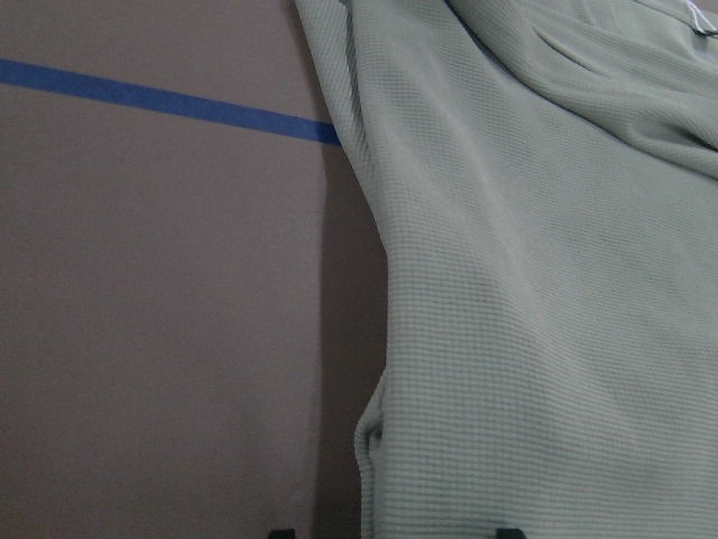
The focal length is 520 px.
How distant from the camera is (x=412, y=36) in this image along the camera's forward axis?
24.5 cm

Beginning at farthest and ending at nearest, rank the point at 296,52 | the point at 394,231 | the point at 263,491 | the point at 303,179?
1. the point at 296,52
2. the point at 303,179
3. the point at 394,231
4. the point at 263,491

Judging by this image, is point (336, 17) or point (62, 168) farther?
point (336, 17)

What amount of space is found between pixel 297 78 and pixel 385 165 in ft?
0.196

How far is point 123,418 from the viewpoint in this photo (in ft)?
0.494

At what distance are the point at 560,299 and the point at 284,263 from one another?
0.377 ft

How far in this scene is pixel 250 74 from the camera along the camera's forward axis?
21.0cm

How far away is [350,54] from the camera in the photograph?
0.749 feet

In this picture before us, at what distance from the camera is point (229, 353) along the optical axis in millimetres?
167

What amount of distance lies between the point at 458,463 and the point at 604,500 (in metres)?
0.066

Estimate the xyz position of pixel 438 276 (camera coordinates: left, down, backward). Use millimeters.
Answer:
(-26, 1, -174)

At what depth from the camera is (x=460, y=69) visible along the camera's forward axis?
0.249 m

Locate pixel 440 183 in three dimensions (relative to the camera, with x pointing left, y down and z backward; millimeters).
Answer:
(-31, -34, -202)

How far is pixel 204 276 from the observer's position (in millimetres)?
173

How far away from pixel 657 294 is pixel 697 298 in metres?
0.025

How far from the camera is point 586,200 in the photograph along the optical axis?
0.800ft

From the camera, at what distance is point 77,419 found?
14.7cm

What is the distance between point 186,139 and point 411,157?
84 millimetres

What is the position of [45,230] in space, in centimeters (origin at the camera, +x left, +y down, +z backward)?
(9.8, -1.3, -16.2)

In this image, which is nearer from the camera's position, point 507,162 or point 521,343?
point 521,343

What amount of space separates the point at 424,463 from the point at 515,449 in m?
0.030

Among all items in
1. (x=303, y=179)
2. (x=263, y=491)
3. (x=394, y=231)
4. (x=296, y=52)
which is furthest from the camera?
(x=296, y=52)
